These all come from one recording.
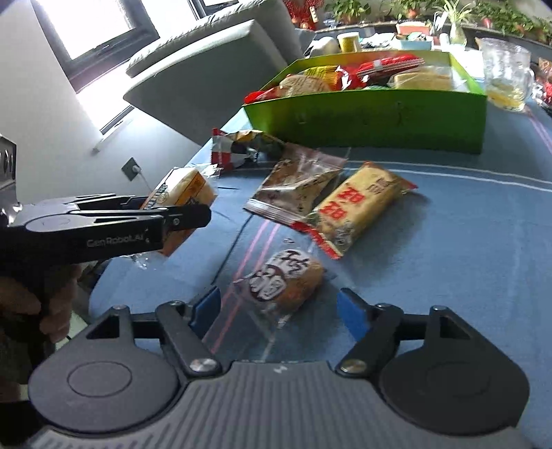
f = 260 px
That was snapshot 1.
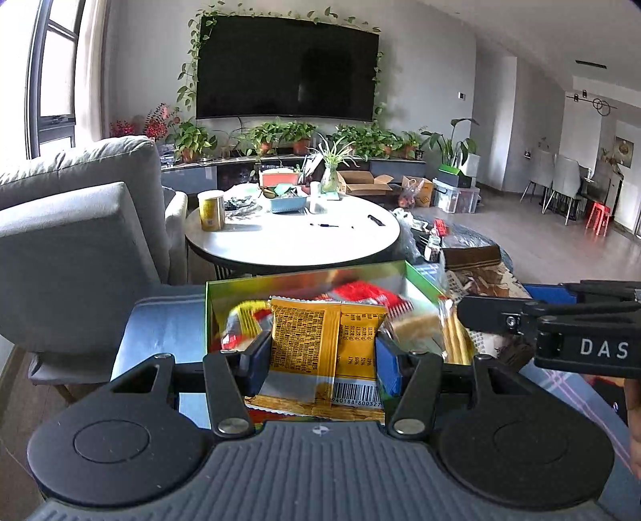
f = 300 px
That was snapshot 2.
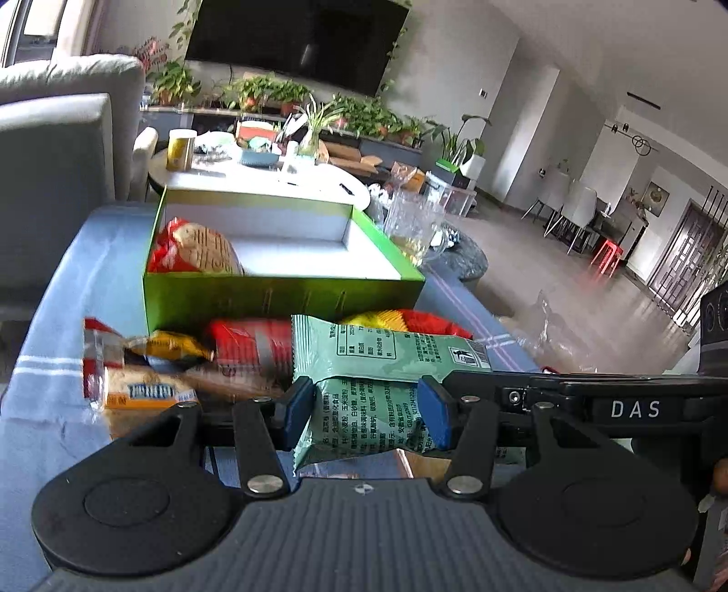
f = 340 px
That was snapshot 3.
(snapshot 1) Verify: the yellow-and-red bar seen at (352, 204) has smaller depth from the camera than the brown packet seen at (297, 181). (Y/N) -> Y
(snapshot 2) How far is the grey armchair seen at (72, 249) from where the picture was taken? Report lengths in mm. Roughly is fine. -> 356 mm
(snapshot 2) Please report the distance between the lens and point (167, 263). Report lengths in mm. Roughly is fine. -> 657 mm
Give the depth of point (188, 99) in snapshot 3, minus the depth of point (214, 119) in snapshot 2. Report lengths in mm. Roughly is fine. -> -324 mm
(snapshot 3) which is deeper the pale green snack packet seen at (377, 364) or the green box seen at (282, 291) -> the green box
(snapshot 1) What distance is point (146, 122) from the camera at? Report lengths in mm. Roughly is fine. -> 1106 mm
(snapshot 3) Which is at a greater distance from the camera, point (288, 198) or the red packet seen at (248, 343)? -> point (288, 198)
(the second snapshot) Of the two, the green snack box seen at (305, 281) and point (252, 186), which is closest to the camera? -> the green snack box seen at (305, 281)
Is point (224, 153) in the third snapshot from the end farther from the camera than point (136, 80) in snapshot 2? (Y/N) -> N
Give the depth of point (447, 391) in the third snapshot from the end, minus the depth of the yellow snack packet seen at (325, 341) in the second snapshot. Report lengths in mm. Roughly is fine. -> -96 mm
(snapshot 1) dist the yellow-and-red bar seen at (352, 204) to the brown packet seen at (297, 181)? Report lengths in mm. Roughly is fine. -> 69 mm
